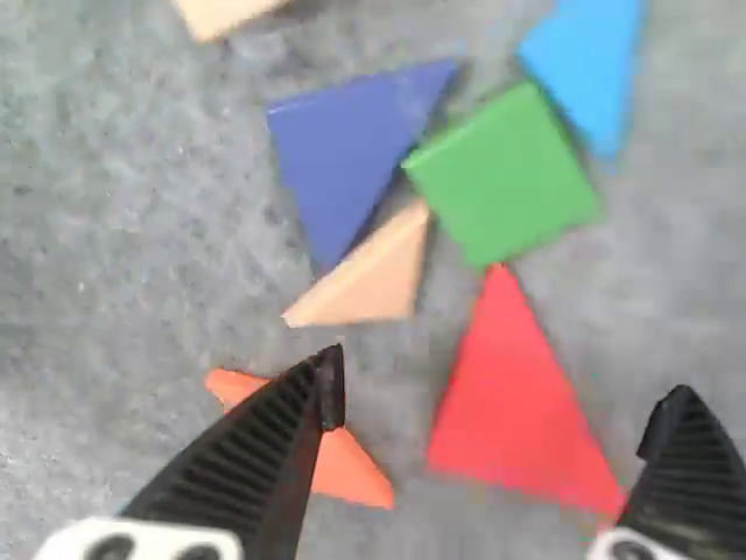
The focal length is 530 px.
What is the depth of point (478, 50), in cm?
12.7
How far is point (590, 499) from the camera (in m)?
0.182
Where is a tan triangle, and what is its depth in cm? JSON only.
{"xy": [366, 281], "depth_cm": 14.9}
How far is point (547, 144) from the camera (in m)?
0.128
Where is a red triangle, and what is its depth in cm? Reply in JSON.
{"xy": [513, 407], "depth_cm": 16.6}
